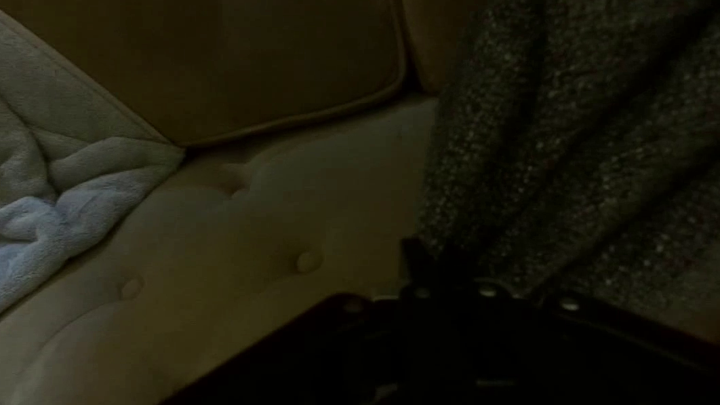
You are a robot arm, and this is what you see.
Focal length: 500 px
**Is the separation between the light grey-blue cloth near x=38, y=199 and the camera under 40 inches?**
Yes.

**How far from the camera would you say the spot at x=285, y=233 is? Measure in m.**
0.395 metres.

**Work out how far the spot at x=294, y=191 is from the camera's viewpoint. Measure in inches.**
16.8 inches.

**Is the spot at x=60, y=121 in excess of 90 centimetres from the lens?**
No.

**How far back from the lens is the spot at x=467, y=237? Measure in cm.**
16.2 centimetres.

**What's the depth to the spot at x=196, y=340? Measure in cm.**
33.8 centimetres.

